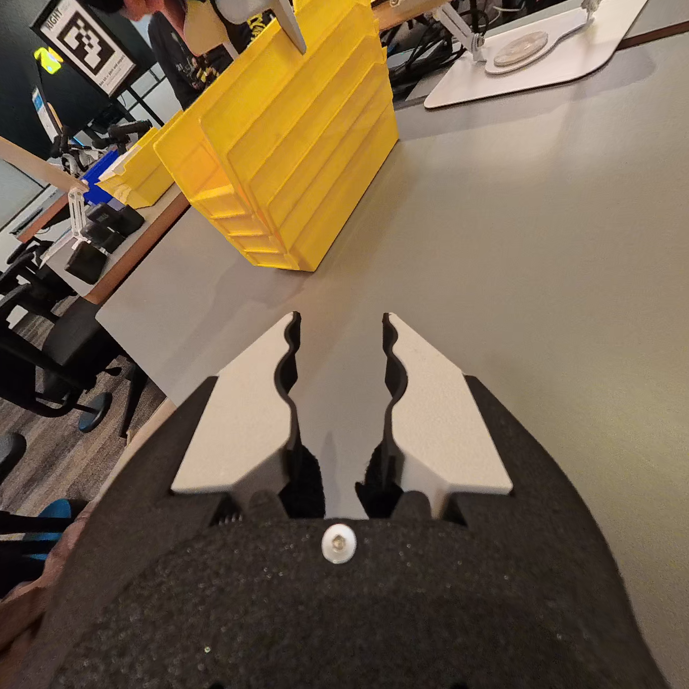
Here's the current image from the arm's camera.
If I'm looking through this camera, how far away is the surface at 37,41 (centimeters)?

240.6 cm

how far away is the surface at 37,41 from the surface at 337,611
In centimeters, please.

432.1 cm

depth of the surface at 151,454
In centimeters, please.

6.9 cm

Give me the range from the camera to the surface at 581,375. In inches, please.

7.2 in

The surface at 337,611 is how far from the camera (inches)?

1.7 in

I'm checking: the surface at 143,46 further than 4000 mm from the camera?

no

